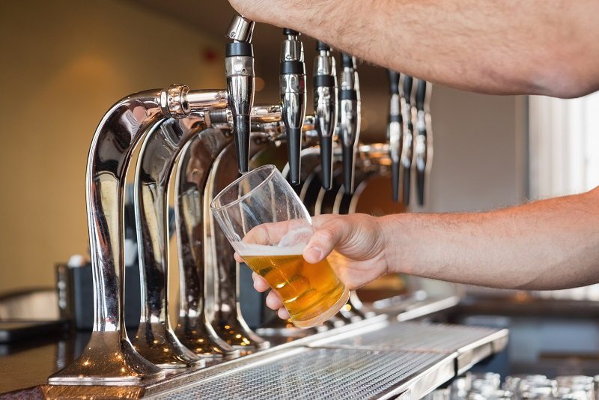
What is the distance between the beer glass at 279,244 and the curved chrome tap column at 109,229, measured point to point, in inches? Leave out the unit. 7.5
Measure longest side of the beer glass at 279,244. In inches, please. Leave out the unit. 5.9
How long is the tap handle lever at 241,84 please, in inches? Leave out the unit. 5.7
